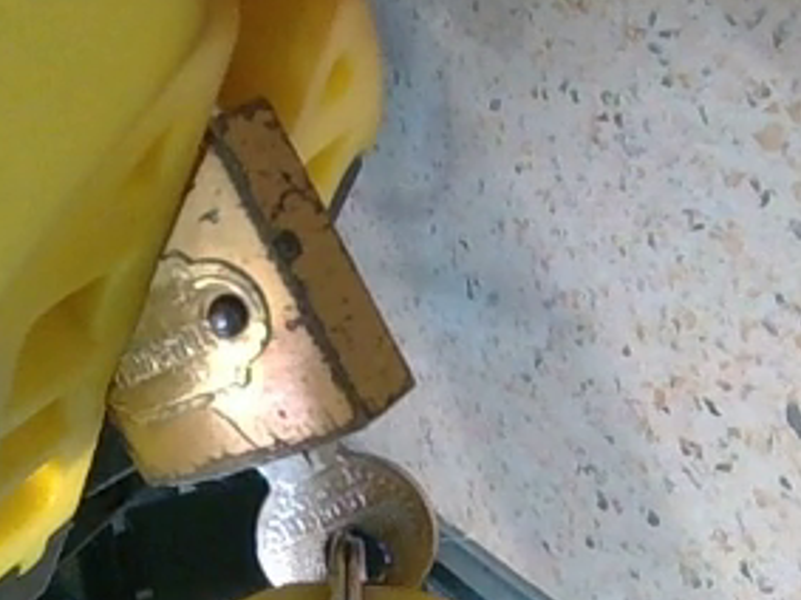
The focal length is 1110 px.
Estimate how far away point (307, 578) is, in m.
0.09
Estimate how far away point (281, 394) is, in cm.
8.4
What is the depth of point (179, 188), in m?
0.08
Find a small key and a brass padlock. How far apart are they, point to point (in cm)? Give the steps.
Small key: pixel (335, 491), depth ≈ 9.1 cm
Brass padlock: pixel (264, 352), depth ≈ 8.4 cm
Gap across the image ≈ 1.3 cm
Depth gap = 9.1 − 8.4 = 0.7 cm
Total distance = √(gap across the image² + depth gap²) = √(1.3² + 0.7²) = 1.5 cm
